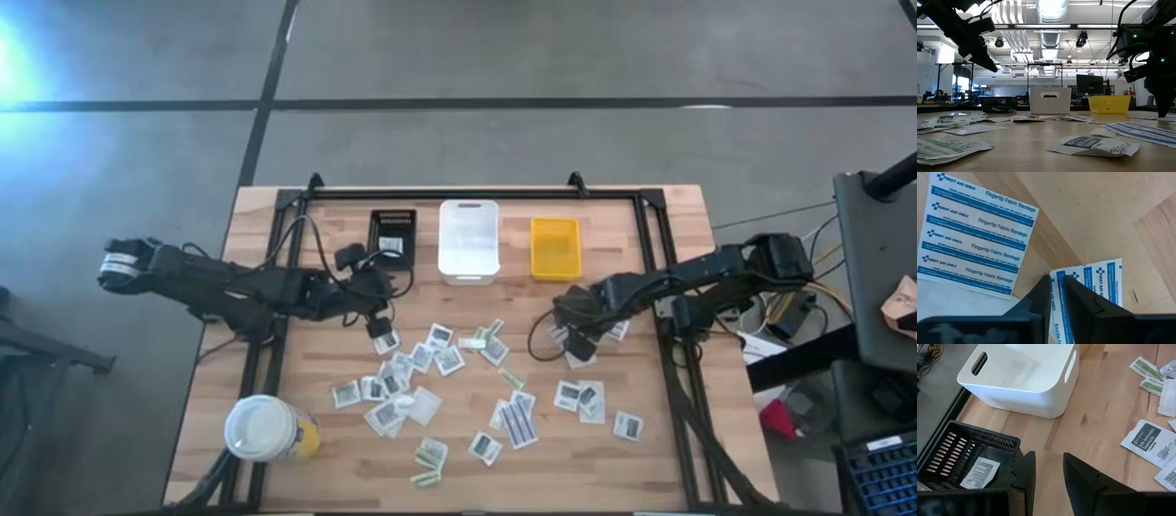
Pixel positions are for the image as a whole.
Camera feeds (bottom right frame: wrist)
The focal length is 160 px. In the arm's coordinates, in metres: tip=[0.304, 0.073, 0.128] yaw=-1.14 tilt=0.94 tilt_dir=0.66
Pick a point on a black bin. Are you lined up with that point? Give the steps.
Black bin: at (963, 459)
Where the gripper would land if lowered straight down: (1071, 491)
Error right in the image ≈ -0.190 m
Error up in the image ≈ 0.068 m
Image right, in the arm's axes = (cos(yaw), sin(yaw)) = (cos(-1.14), sin(-1.14)) = (0.418, -0.909)
Image up, in the arm's axes = (-sin(yaw), cos(yaw)) = (0.909, 0.418)
Move = error right × image right + error up × image up = -0.190 × (0.418, -0.909) + 0.068 × (0.909, 0.418) = (-0.018, 0.201) m
Goal = tip + move = (0.304, 0.073) + (-0.018, 0.201) = (0.286, 0.274) m
Length of the move = √((-0.018)² + 0.201²) = 0.202 m
Lined up (within 0.02 m)? 0.202 ≥ 0.02, so no
